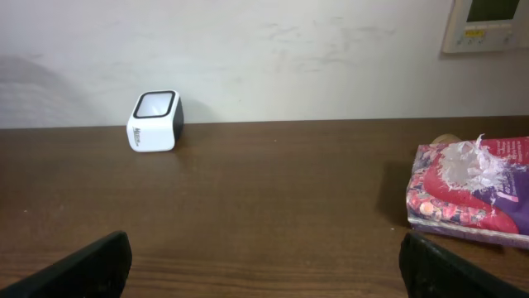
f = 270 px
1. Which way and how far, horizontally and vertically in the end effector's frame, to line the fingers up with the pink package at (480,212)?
right by 21.4 cm / down by 9.5 cm
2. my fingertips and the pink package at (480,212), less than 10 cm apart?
no
